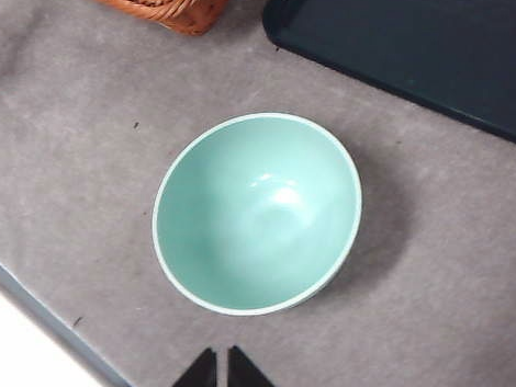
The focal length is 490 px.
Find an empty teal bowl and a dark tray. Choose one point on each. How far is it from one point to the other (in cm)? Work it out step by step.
Empty teal bowl: pixel (257, 213), depth ≈ 33.1 cm
Dark tray: pixel (430, 49), depth ≈ 32.2 cm
Difference across the image ≈ 15.3 cm
Depth difference = 33.1 - 32.2 = 0.9 cm
Distance = sqrt(difference across the image^2 + depth difference^2) = sqrt(15.3^2 + 0.9^2) = 15.3 cm
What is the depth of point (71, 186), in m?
0.393
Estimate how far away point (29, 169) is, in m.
0.414
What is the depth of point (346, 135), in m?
0.329
